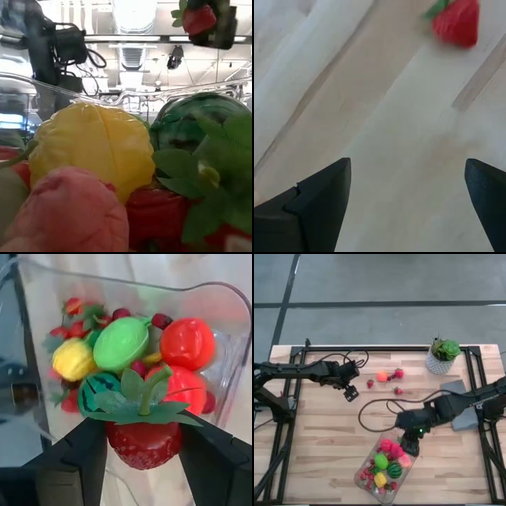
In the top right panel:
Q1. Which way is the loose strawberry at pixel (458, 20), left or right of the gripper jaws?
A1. My answer: right.

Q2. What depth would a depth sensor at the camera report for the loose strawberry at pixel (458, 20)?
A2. 14.4 centimetres or so.

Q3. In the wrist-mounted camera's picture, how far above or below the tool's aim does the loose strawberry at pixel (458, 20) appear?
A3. 7.1 centimetres up.

